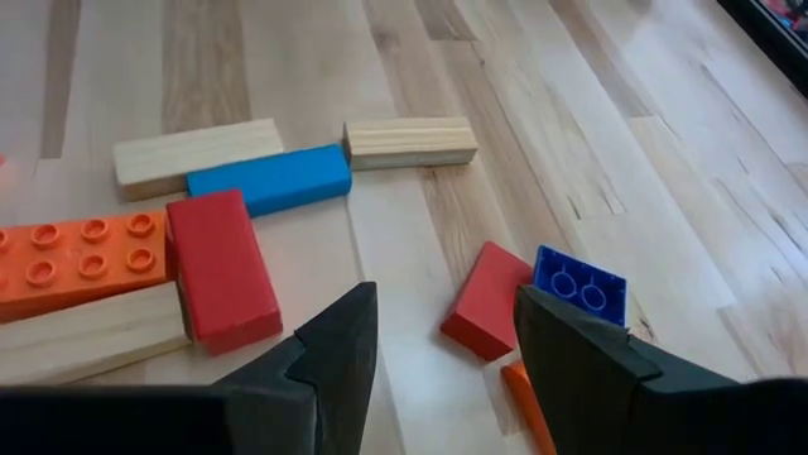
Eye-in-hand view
Question: Looking at this wrist-camera photo, should the end effector go up or down to be pointed right at the red block located at (234, 311)?
Answer: down

Question: can u tell if the orange block located at (73, 263) is left or right of gripper
Answer: left

Question: Tell me which way, left or right, the TCP should go for the red block located at (234, 311).
Answer: left

Question: what sideways move puts the gripper in line with the blue block located at (284, 181)? Answer in m. Just the number. Count right as positive.
Answer: -0.072

Question: Determine the axial distance between the fingertips and the red block located at (234, 311). Answer in m. Just the number.
Answer: 0.036

